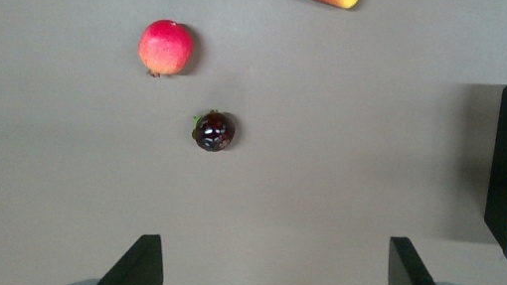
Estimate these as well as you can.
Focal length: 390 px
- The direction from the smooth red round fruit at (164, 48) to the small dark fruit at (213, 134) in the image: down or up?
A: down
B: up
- A
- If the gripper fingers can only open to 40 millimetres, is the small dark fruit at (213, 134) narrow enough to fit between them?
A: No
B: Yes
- A
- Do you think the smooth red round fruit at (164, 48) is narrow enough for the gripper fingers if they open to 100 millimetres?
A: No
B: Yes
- B
